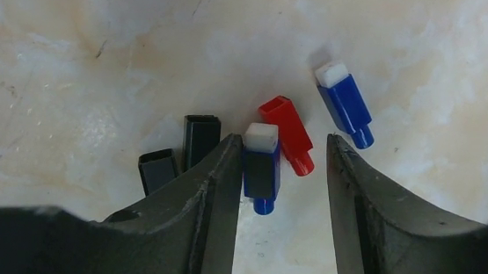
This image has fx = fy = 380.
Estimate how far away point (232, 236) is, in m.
0.117
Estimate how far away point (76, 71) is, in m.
0.135
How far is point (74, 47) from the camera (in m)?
0.134
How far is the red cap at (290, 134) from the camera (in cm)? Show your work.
True span ≈ 3.5 cm
Opposite edges: (271, 100), (311, 170)
Apparent span = sqrt((311 - 271)^2 + (170 - 100)^2) = 81 px
Depth = focal length * true span / apparent span = 380 * 3.5 / 81 = 16.4 cm
